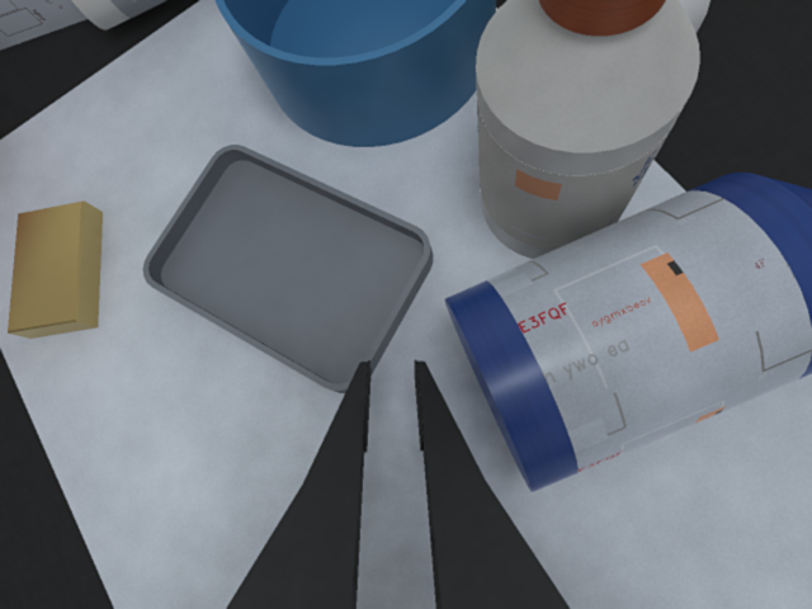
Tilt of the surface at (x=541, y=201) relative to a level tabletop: 90°
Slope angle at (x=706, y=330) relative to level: 19°
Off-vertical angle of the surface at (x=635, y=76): 34°
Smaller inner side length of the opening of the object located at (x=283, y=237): 7 cm
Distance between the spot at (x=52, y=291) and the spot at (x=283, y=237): 11 cm
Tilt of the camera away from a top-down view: 17°
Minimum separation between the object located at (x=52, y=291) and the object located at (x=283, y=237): 3 cm
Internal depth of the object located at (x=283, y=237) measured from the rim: 1 cm
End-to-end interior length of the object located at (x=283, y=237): 11 cm
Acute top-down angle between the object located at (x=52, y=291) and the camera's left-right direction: 83°
